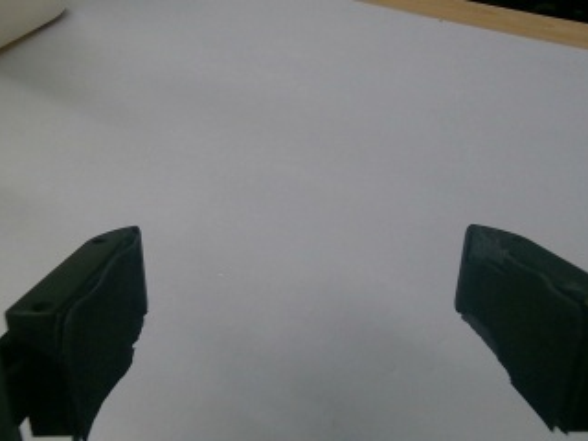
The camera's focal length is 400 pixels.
Q: Is the spot at pixel <177, 252> farther from the camera than the spot at pixel <390, 142>, or is it the other way around?
A: spot at pixel <390, 142>
Q: What is the distance between the camera and the spot at pixel <232, 291> (inches)? Leave out the unit.
A: 7
Q: Can you tell me which is farther away, the spot at pixel <79, 204> or the spot at pixel <548, 289>?
A: spot at pixel <79, 204>
Q: Is the spot at pixel <419, 315> at less than 5 inches from the camera? Yes or no?
A: No
Q: camera to the spot at pixel <395, 127> distance pls
I need it in inches. Leave out the unit.
A: 11
